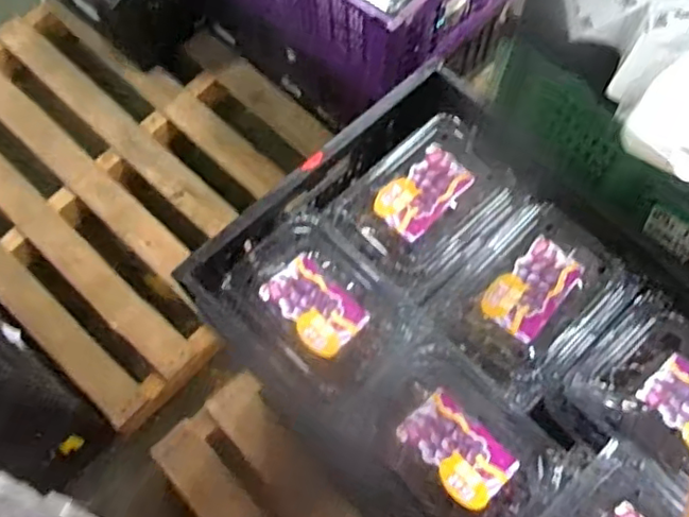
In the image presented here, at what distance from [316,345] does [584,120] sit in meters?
0.46

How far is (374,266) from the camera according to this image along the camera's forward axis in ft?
2.39

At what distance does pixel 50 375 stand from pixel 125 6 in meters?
0.85

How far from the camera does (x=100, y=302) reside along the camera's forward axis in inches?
54.05

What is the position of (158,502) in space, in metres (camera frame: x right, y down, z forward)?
(-0.389, 0.512, 1.314)

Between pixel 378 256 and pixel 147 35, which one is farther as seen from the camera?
pixel 147 35

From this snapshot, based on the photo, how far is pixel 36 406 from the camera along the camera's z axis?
3.700 feet

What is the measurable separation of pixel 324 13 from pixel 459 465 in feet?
2.94

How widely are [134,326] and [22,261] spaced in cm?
32.9

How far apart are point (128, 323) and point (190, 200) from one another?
0.30 metres

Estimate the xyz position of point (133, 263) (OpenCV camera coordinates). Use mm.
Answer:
(-469, 13, 1416)

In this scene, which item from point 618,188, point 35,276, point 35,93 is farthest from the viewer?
point 35,93

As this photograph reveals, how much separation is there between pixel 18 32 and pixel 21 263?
636 mm

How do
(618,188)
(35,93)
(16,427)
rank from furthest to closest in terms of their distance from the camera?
(35,93), (16,427), (618,188)

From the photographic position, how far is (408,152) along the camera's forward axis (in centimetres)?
74.4

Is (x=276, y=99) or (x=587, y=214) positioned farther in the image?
(x=276, y=99)

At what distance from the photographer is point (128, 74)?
1.56 meters

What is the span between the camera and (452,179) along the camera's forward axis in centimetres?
72.1

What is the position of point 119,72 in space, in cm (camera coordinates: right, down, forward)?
(-53.8, -44.2, 154.8)

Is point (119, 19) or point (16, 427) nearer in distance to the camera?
point (16, 427)

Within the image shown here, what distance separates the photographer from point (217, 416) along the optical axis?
127.0 centimetres

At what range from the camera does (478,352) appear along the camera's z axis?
708 mm

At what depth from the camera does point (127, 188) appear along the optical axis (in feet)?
4.94
